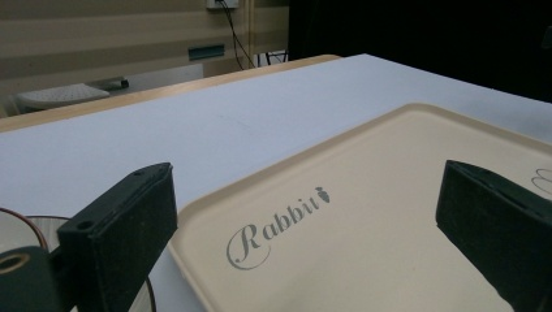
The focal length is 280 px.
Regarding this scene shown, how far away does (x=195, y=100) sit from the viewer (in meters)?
0.39

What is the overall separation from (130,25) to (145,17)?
0.226 feet

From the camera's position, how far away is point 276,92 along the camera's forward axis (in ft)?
1.41

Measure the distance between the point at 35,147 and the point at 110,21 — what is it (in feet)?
3.54

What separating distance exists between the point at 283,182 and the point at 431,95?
342 mm

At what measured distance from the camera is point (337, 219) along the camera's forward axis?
21.7cm

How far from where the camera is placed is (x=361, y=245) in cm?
19.7

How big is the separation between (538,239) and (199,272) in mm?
162

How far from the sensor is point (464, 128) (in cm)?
35.9

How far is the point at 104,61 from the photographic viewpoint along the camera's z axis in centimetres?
117.7

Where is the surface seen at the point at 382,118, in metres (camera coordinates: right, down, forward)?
(0.132, -0.047, 0.353)

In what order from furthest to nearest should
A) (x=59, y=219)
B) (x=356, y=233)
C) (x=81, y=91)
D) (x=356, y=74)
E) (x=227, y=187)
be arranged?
(x=81, y=91)
(x=356, y=74)
(x=227, y=187)
(x=356, y=233)
(x=59, y=219)

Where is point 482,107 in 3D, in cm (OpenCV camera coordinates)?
(31.3, -7.5, 42.6)

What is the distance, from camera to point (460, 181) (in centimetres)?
8.3

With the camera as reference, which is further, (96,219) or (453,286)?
(453,286)

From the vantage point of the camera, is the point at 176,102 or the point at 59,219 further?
the point at 176,102

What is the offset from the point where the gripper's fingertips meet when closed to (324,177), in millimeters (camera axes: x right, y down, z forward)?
(35, 12, 145)

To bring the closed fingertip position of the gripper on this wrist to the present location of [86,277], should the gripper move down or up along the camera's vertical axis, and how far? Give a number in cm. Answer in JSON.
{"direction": "down", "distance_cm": 1.8}

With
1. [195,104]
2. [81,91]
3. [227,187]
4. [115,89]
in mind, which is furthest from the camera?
[115,89]

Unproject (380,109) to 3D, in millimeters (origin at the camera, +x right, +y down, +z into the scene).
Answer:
(148, -66, 399)

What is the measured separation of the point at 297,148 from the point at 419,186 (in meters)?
0.12

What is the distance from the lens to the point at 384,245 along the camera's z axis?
19.8 centimetres

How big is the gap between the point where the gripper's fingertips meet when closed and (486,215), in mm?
61

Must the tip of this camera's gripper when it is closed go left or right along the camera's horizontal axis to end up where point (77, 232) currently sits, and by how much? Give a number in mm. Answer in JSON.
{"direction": "left", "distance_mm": 49}

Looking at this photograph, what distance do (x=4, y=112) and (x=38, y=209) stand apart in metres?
1.16

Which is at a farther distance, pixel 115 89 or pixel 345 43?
pixel 115 89

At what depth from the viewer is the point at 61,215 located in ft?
0.68
